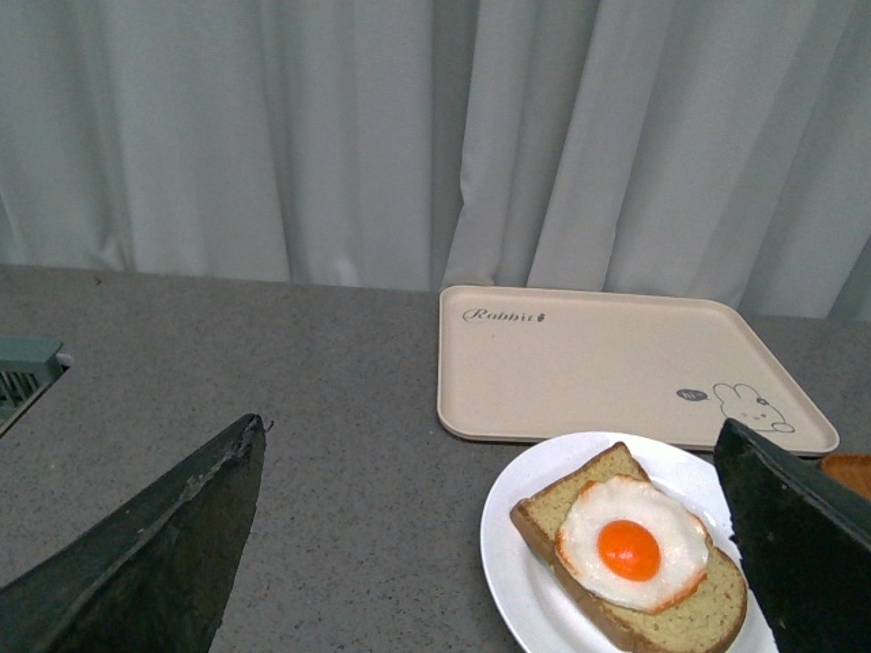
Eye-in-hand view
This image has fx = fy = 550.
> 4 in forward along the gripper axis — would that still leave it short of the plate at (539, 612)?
Yes.
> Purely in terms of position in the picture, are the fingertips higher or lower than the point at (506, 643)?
Higher.
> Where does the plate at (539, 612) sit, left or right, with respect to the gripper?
right
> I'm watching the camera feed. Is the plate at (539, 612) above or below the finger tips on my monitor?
Below.
